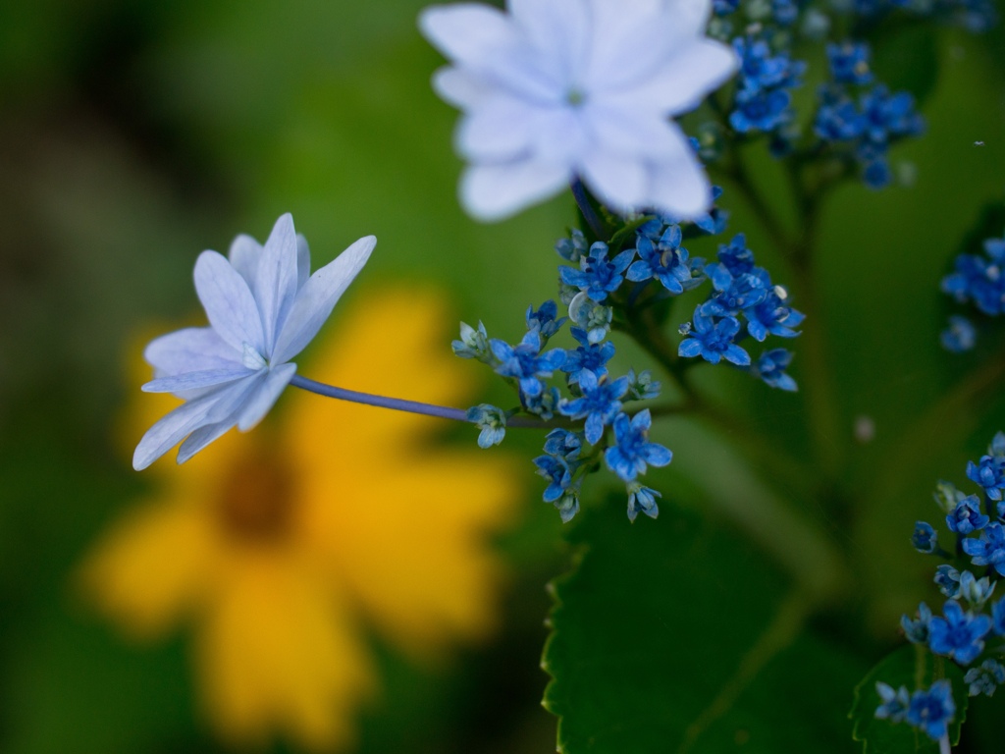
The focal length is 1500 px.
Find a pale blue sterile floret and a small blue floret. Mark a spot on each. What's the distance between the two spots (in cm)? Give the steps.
Pale blue sterile floret: at (243, 337), depth ~ 18.6 cm
Small blue floret: at (634, 448), depth ~ 17.2 cm
Difference across the image ~ 4.9 cm
Depth difference = 18.6 - 17.2 = 1.4 cm
Total distance = sqrt(difference across the image**2 + depth difference**2) = sqrt(4.9**2 + 1.4**2) = 5.1 cm
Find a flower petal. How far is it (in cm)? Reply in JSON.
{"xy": [277, 279], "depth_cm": 18.4}
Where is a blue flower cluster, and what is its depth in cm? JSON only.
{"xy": [592, 352], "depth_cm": 17.6}
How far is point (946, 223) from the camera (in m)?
0.269
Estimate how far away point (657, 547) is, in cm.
23.2
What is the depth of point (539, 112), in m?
0.158
